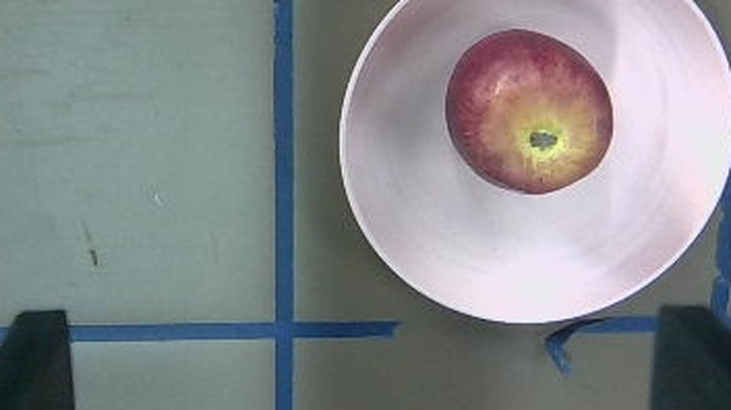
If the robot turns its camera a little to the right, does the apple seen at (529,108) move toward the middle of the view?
Yes
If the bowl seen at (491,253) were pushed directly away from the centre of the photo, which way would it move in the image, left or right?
Right
